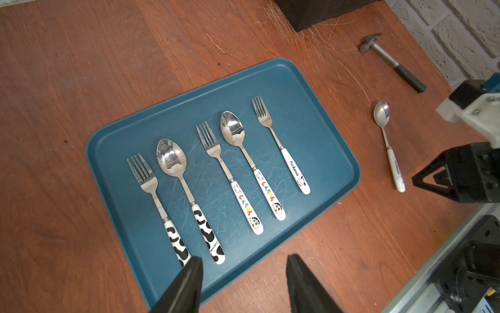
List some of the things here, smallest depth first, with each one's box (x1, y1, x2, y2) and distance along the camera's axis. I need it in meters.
1. silver spoon: [157, 139, 225, 264], 0.248 m
2. silver fork: [127, 154, 191, 267], 0.253 m
3. silver spoon: [221, 111, 286, 220], 0.276 m
4. silver fork: [196, 122, 264, 235], 0.278 m
5. blue tray: [86, 59, 360, 308], 0.308 m
6. silver fork: [252, 95, 310, 195], 0.310 m
7. silver spoon: [373, 101, 405, 192], 0.349 m
8. hammer: [359, 33, 427, 93], 0.389 m

